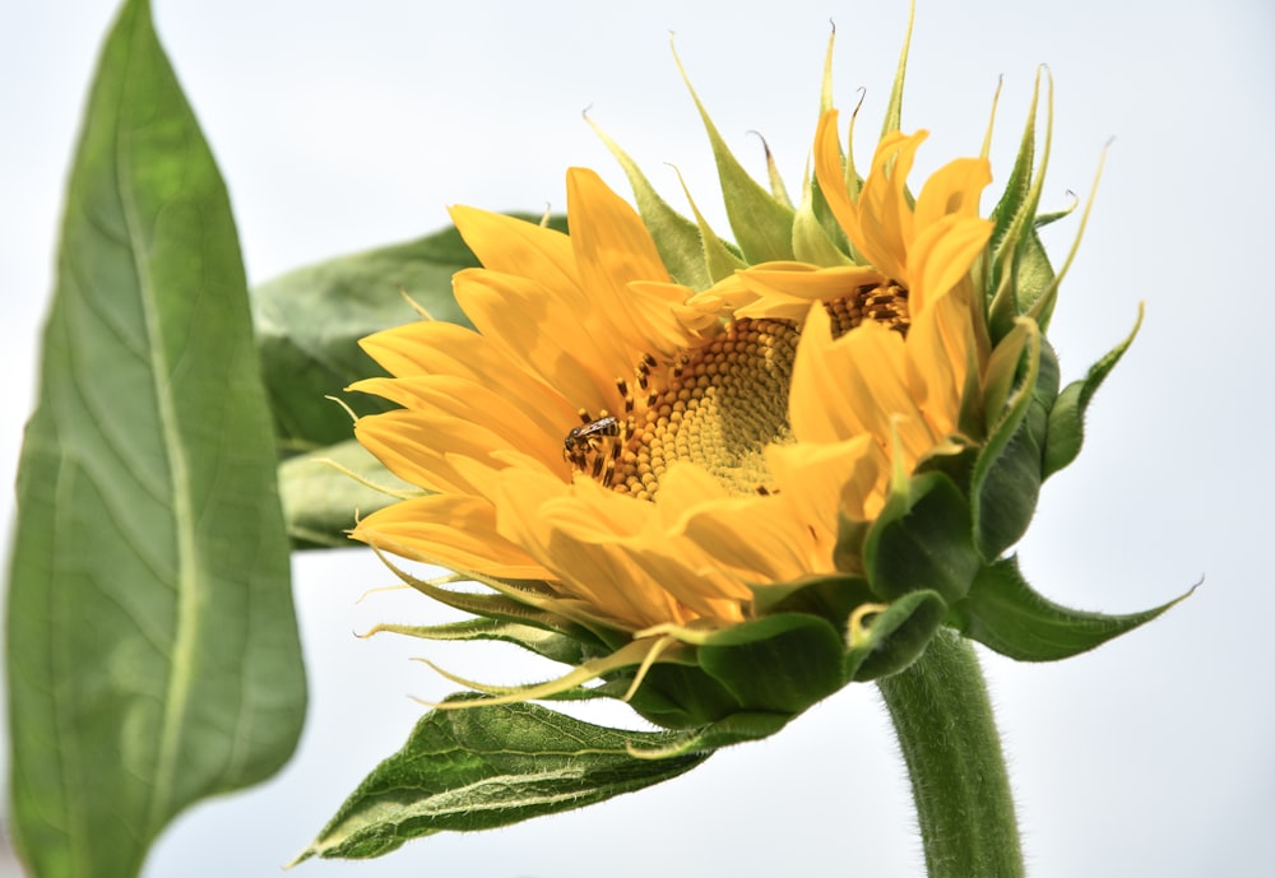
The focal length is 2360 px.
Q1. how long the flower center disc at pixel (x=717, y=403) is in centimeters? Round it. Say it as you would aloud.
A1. Six centimetres.

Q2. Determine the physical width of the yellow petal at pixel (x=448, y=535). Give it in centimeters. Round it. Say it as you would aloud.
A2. One centimetre.

